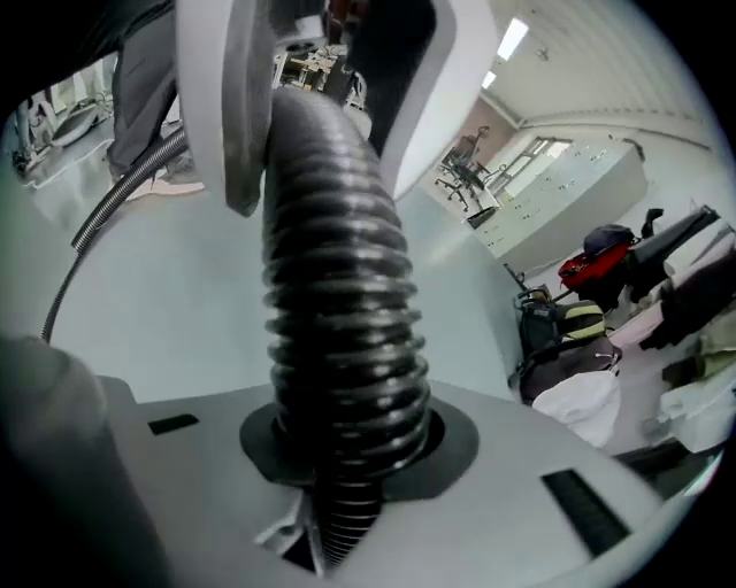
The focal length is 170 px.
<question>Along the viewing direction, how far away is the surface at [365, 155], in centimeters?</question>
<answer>Depth: 6.6cm.</answer>
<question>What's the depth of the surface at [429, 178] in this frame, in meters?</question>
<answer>Its depth is about 2.483m.</answer>
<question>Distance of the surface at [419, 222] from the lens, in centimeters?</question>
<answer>I'd estimate 68.2cm.</answer>
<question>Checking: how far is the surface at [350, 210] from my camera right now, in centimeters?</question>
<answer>6.3cm or so.</answer>
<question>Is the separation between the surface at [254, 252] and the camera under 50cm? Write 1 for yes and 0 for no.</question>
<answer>1</answer>
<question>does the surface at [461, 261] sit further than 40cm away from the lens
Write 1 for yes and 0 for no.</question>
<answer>1</answer>
